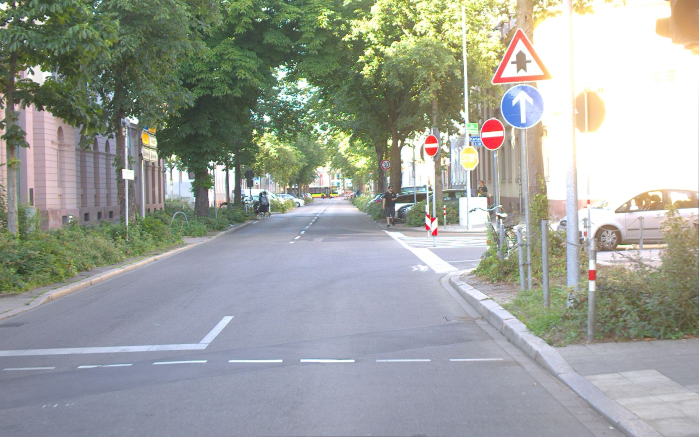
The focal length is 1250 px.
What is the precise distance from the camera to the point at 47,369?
11622 mm

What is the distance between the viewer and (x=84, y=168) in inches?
2046

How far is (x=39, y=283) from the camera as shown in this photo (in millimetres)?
20939

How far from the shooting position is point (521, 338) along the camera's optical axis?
1344 centimetres

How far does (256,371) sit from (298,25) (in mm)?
42940

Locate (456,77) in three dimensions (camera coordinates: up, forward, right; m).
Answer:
(5.73, 52.68, 4.60)

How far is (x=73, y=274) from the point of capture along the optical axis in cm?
2331

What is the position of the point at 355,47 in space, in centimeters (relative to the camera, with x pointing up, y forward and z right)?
(691, 5195, 35)

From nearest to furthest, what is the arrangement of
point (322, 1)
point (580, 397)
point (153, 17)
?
point (580, 397) → point (153, 17) → point (322, 1)

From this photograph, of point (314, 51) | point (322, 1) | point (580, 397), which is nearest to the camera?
point (580, 397)

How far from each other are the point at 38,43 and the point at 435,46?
87.3 feet

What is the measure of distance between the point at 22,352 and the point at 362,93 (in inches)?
1851

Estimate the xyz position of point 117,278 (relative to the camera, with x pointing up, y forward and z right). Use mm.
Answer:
(-1248, 24485, -4508)

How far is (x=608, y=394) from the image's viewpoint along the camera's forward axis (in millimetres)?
9403

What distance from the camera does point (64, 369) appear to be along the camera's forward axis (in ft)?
37.9

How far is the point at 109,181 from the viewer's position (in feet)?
200

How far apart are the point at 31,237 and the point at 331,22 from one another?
27497 millimetres

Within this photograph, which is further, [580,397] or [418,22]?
[418,22]

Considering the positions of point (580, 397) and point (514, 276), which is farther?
point (514, 276)

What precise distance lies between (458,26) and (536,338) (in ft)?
126

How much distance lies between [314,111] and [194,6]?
145ft

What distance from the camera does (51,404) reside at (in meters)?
9.45

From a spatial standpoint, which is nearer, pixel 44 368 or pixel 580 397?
pixel 580 397
